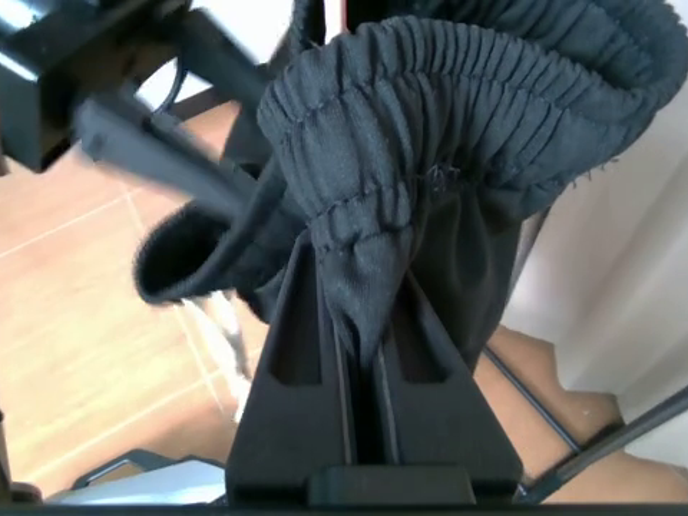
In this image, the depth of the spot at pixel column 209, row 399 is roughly 1196 millimetres.
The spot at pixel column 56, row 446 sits 1114 millimetres from the camera.
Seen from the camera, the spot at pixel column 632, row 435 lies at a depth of 718 millimetres.
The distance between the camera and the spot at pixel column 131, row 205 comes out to 1624 millimetres.
